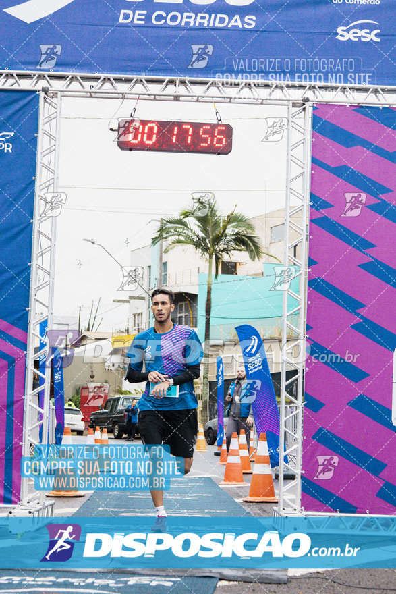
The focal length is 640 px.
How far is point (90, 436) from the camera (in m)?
11.211
